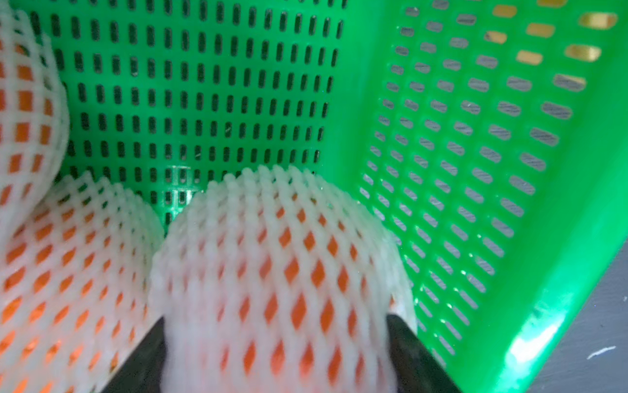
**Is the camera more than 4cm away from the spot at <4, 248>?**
Yes

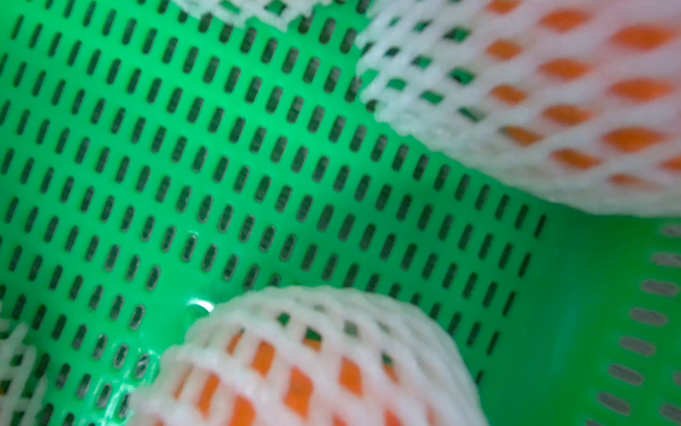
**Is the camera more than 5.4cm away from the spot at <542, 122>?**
Yes

